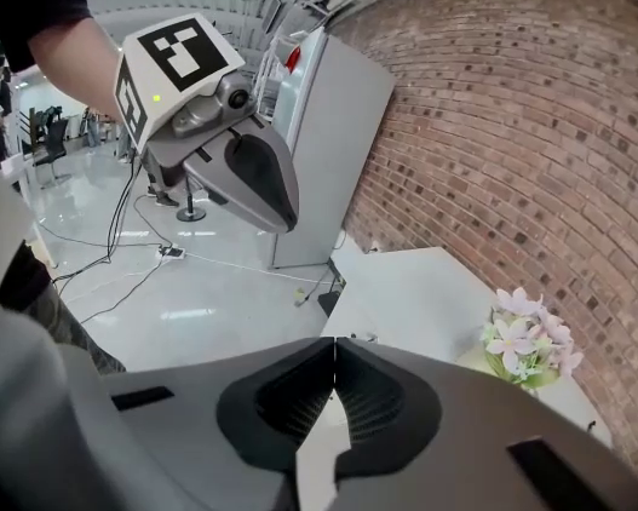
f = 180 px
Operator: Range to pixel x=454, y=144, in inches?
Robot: 25.7 in
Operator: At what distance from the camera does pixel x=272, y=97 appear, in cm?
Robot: 222.3 cm
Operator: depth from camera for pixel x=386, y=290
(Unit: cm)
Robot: 42.5 cm
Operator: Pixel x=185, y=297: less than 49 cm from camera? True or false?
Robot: false
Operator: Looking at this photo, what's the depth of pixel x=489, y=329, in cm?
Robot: 18.2 cm
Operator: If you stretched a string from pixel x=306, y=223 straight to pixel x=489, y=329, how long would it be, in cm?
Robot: 119.4 cm
